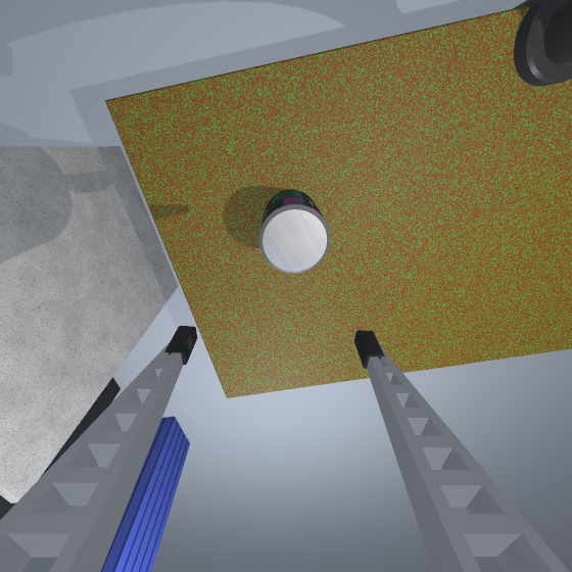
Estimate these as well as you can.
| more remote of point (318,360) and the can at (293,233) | point (318,360) |
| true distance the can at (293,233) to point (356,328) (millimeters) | 257 |
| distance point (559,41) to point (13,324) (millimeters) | 832 |
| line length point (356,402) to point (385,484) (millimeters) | 880 |
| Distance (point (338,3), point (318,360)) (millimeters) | 936 |
